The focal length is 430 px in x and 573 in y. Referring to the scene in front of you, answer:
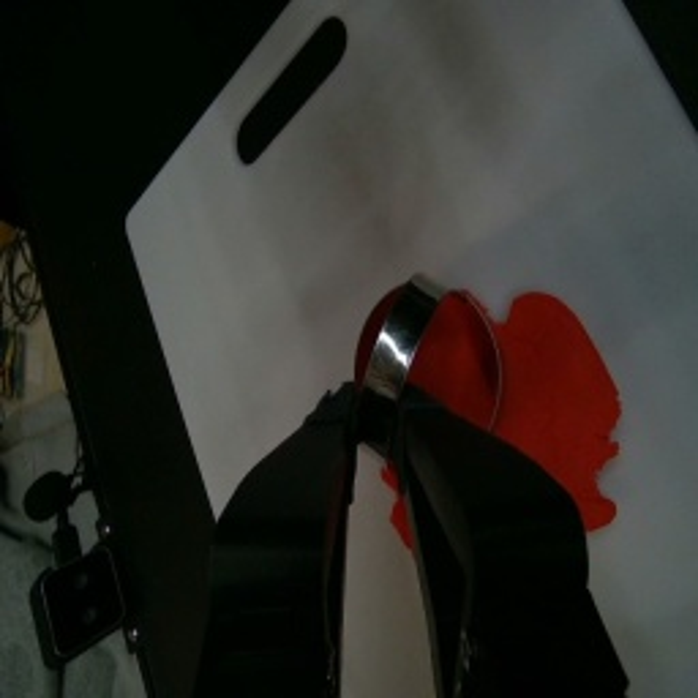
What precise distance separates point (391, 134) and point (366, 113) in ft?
0.057

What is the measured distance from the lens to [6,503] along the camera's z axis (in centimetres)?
59.0

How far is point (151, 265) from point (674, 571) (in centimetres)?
30.6

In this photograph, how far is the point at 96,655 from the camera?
558 millimetres

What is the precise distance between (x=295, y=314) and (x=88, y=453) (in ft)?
0.641

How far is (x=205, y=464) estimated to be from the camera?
0.263m

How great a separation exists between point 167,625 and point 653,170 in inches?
12.76

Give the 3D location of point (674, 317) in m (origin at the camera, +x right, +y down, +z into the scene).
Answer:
(0.124, -0.008, 0.163)

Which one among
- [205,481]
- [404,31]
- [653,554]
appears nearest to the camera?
[653,554]

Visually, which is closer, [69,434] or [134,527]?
[134,527]

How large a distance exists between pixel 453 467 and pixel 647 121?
0.501ft

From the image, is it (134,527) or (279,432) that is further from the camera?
(134,527)

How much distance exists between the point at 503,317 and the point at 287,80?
6.18 inches

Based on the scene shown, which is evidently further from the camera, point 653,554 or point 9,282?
point 9,282

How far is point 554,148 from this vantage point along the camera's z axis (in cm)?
18.2

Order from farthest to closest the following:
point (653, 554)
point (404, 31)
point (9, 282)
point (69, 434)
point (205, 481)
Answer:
1. point (9, 282)
2. point (69, 434)
3. point (205, 481)
4. point (404, 31)
5. point (653, 554)

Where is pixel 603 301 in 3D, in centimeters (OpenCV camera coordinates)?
(10.3, -1.4, 17.3)

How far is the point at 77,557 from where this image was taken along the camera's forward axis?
29.0cm

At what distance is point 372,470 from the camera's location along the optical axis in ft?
0.707

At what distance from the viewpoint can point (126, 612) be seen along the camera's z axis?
295mm

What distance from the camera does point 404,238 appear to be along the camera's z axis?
21.1 cm

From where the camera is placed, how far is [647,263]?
0.547 feet

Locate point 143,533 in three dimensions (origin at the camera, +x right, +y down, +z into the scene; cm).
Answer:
(-14.1, 9.5, 28.8)
